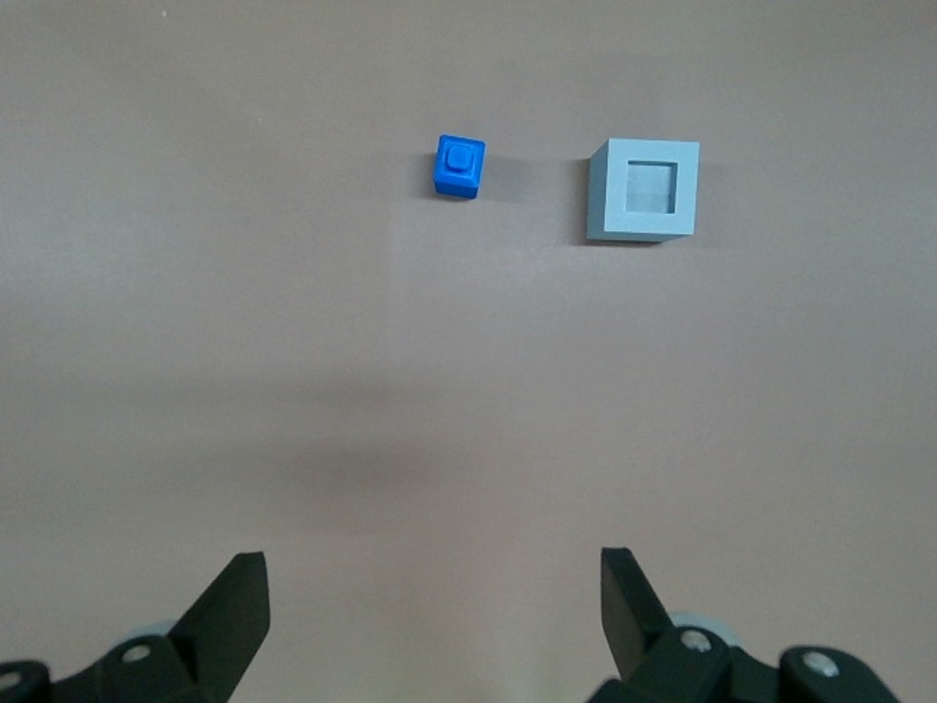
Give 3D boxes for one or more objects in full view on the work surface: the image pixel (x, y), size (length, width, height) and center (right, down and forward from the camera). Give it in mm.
- small blue block: [458, 163], [50, 48, 66], [-10, -189, 588] mm
- light blue square block: [640, 191], [98, 97, 75], [176, -162, 589] mm

